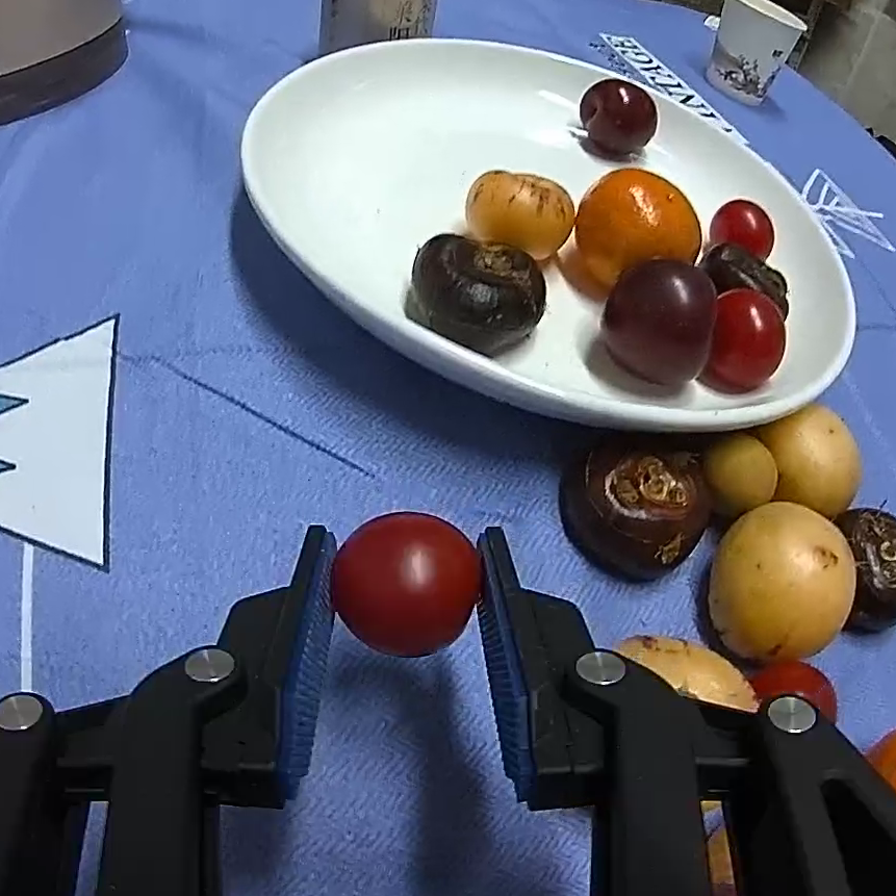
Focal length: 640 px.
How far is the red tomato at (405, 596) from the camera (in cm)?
11.6
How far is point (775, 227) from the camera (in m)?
0.27
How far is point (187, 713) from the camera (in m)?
0.07
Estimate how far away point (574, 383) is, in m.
0.20
